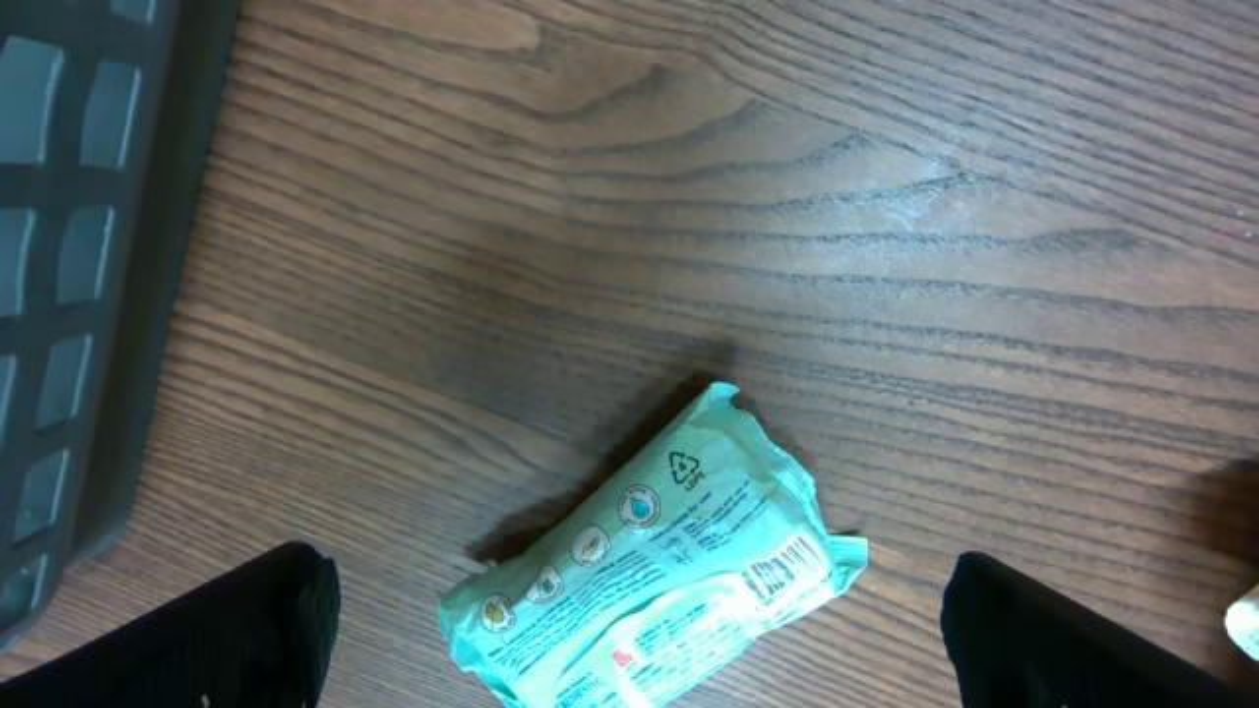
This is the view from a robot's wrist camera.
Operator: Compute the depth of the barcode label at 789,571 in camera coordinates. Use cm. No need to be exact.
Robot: I'd estimate 20 centimeters.
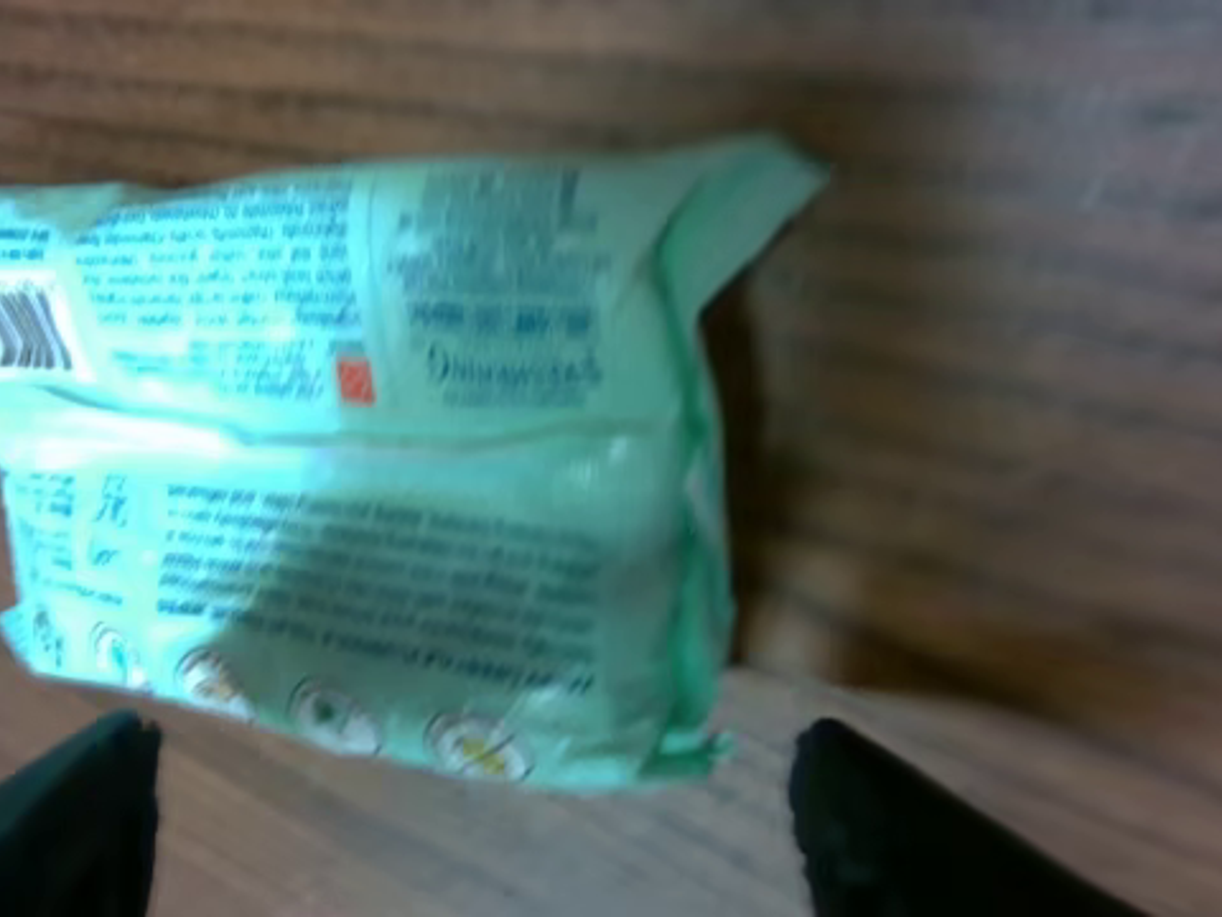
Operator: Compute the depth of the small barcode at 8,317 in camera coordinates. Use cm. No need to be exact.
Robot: I'd estimate 11 centimeters.
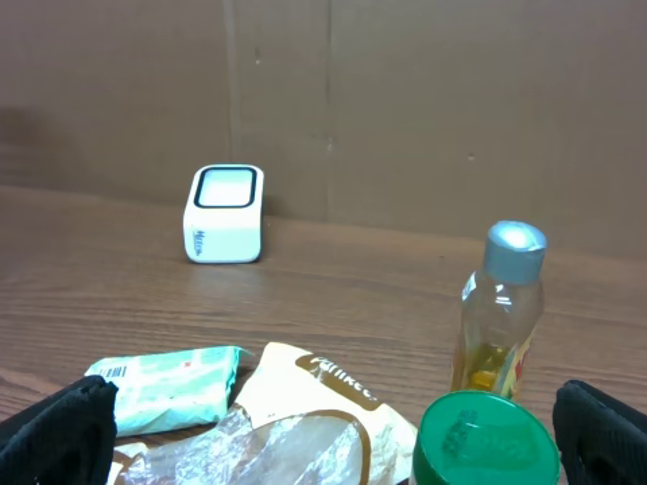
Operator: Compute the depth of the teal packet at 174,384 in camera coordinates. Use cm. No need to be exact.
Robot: I'd estimate 31 centimeters.
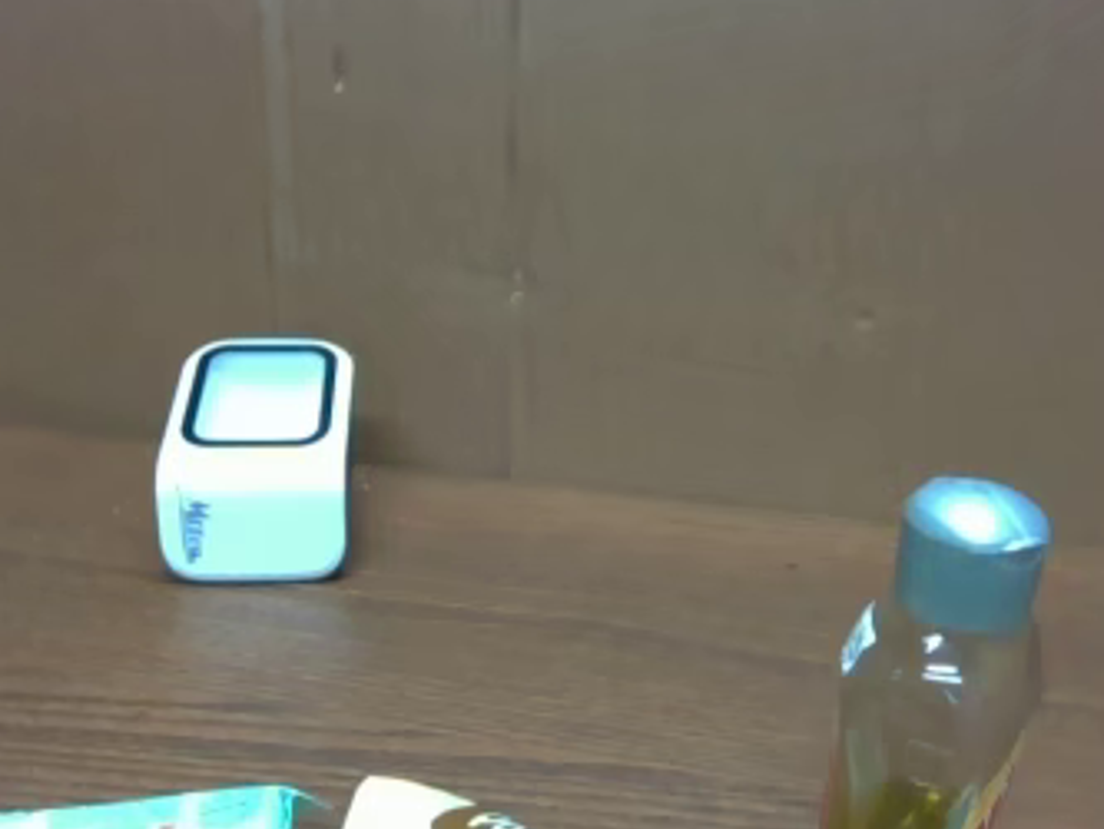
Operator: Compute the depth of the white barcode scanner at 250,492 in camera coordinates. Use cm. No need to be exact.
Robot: I'd estimate 50 centimeters.
